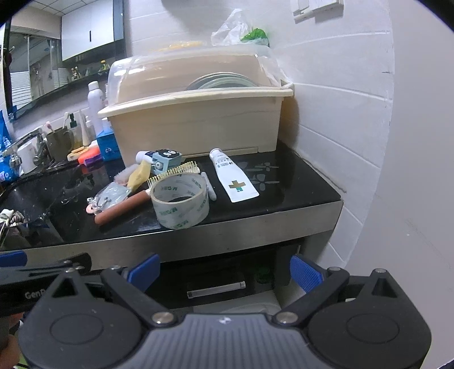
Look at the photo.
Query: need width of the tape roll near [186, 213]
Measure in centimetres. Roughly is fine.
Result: 8 centimetres.
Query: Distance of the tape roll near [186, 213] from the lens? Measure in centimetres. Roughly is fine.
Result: 28 centimetres.
